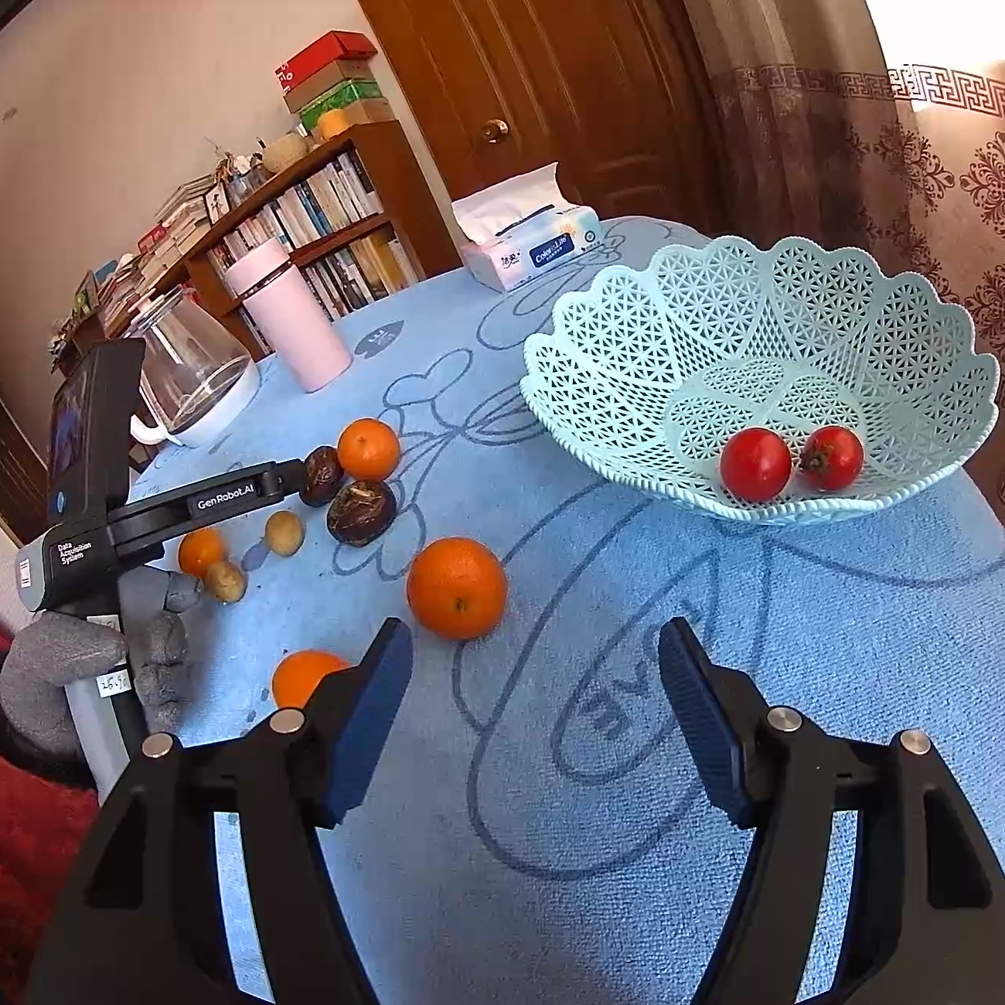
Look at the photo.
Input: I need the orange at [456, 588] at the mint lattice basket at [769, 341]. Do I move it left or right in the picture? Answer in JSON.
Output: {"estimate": "right"}
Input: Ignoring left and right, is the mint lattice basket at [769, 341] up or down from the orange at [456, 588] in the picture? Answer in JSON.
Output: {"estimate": "up"}
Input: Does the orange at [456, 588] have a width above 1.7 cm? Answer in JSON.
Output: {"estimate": true}
